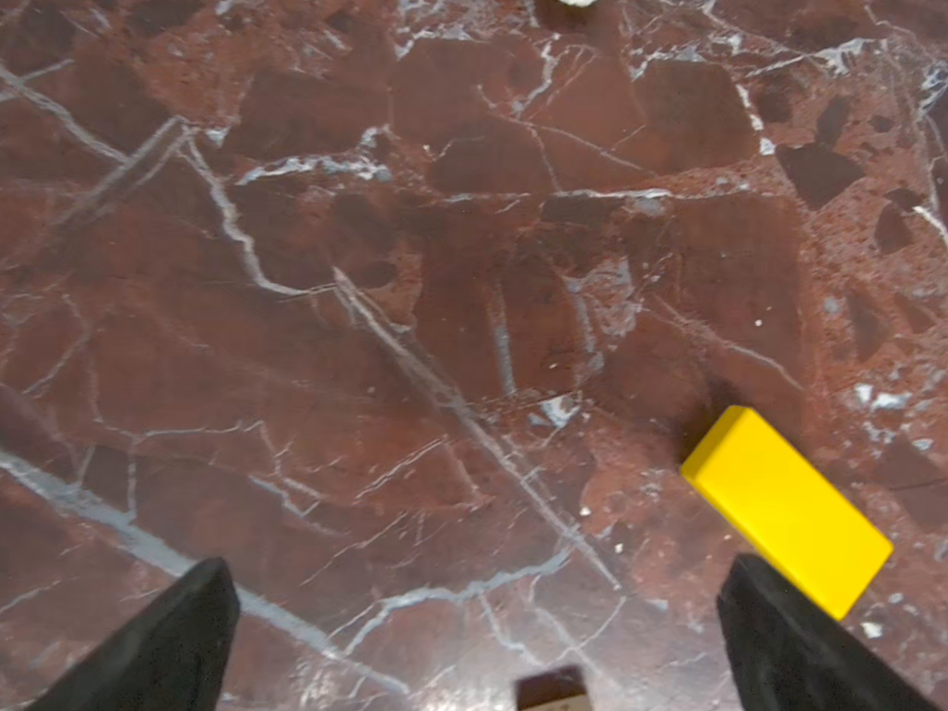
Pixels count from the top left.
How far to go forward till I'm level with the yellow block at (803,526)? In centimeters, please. 4.7 cm
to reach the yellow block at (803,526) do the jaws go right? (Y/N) Y
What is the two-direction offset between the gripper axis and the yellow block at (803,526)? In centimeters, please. 10.2 cm to the right, 4.2 cm down
